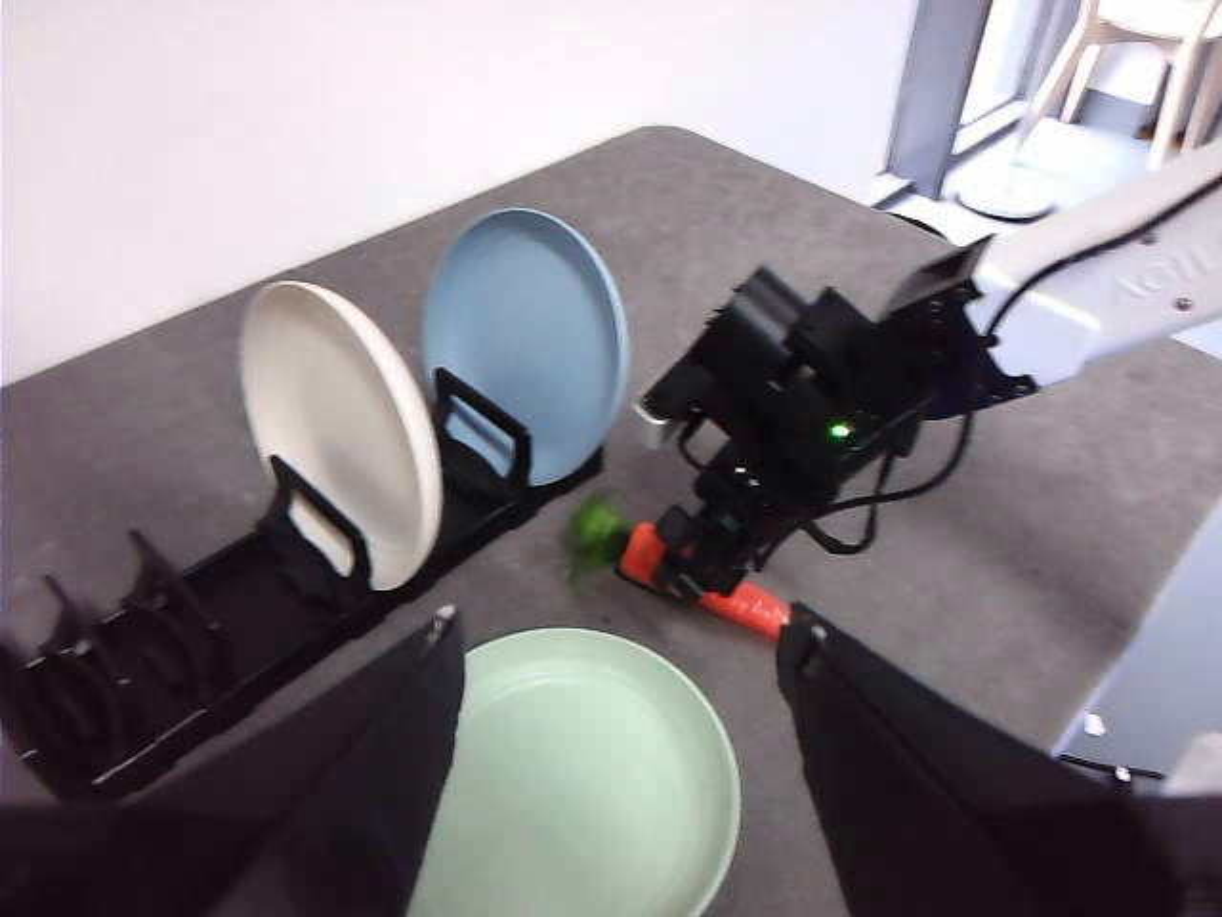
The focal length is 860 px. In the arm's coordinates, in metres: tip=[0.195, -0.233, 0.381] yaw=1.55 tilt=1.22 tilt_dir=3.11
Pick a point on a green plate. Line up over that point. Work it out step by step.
Green plate: at (573, 782)
Where the gripper would land: below the picture
Gap right in the picture ≈ -0.020 m
Gap up in the picture ≈ 0.178 m
Picture right, in the arm's axes = (cos(yaw), sin(yaw)) = (cos(1.55), sin(1.55)) = (0.021, 1.000)
Picture up, in the arm's axes = (-sin(yaw), cos(yaw)) = (-1.000, 0.021)
Move = gap right × picture right + gap up × picture up = -0.020 × (0.021, 1.000) + 0.178 × (-1.000, 0.021) = (-0.178, -0.016) m
New position = tip + move = (0.195, -0.233) + (-0.178, -0.016) = (0.017, -0.249) m
Length of the move = √((-0.178)² + (-0.016)²) = 0.179 m
Lined up to begin with (within 0.02 m)? 0.179 ≥ 0.02, so no
